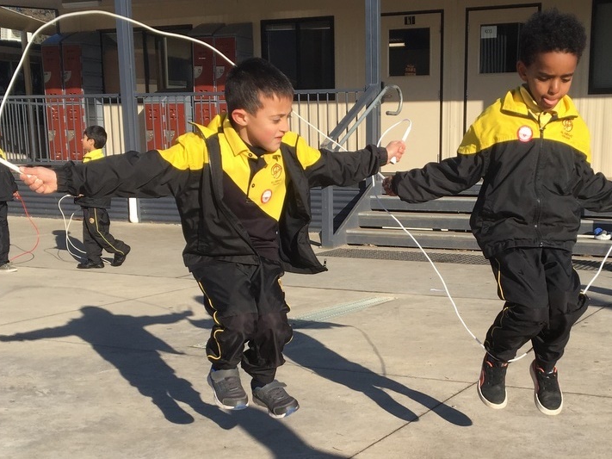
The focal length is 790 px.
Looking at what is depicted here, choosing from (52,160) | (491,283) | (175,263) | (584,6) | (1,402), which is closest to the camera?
(1,402)

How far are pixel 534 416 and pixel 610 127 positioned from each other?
8.95 metres

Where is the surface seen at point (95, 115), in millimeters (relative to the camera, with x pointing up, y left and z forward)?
(2188, 4062, 15224)

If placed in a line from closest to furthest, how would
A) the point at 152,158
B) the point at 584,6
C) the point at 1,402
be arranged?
the point at 152,158 < the point at 1,402 < the point at 584,6

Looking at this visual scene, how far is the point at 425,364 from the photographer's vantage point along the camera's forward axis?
17.2ft

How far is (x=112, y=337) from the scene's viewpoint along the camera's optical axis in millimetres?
6124

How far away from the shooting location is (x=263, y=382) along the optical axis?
384 cm

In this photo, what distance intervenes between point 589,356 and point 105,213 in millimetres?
5988

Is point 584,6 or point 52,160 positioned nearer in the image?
point 584,6

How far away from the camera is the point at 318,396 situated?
15.3 feet

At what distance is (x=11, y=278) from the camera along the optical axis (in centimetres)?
873

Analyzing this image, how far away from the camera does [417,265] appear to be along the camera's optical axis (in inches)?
355

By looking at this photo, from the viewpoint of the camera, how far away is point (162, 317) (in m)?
6.77

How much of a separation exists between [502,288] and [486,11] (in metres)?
9.75

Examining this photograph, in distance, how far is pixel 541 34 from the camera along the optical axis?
3.65 metres

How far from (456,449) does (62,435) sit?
2.02m

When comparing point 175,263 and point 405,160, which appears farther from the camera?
point 405,160

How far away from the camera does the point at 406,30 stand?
13212 mm

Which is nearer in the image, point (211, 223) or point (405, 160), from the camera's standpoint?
point (211, 223)

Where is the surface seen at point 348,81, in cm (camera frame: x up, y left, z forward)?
(256, -73, 1366)

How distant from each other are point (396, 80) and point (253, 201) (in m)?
10.1

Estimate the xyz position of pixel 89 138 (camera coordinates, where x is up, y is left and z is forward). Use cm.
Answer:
(107, 254, 930)

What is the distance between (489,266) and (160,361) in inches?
176
